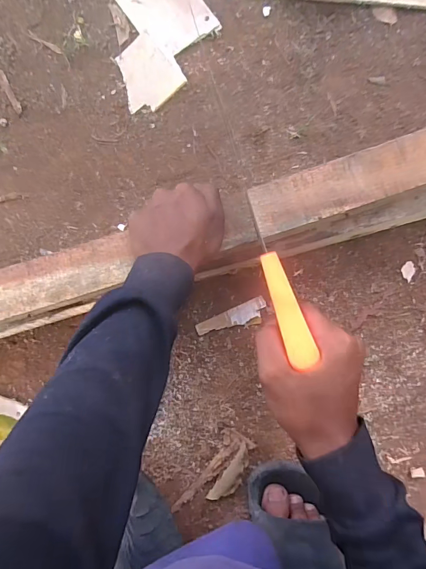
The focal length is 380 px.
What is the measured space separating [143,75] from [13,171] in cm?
23.7

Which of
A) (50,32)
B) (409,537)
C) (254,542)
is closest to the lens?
(409,537)

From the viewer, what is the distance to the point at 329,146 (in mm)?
501

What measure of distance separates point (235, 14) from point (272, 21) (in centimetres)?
5.3

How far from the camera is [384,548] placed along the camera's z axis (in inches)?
10.39

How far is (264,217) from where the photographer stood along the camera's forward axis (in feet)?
1.34

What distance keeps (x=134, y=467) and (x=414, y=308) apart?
38.1 centimetres

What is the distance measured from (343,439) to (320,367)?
0.06 metres

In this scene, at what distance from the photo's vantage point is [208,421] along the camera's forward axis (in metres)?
0.49

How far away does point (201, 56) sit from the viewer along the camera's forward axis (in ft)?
1.73

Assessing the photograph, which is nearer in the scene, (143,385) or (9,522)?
(9,522)

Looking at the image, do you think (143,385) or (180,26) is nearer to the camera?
(143,385)

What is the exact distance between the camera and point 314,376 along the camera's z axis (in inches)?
10.68

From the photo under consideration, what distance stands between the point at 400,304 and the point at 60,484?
422mm

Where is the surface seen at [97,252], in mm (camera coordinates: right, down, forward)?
(-132, -36, 427)

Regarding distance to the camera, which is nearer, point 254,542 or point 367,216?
point 254,542

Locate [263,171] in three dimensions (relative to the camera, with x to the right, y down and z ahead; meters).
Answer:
(0.068, -0.153, 0.508)

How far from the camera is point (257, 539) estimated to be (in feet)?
1.24

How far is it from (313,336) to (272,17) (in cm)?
47.5

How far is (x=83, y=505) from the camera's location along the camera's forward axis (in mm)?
230

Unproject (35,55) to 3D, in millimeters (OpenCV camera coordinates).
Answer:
(-267, -343, 563)

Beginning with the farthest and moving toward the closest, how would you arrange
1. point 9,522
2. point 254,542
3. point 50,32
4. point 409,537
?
point 50,32, point 254,542, point 409,537, point 9,522

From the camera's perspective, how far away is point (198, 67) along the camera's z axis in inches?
20.80
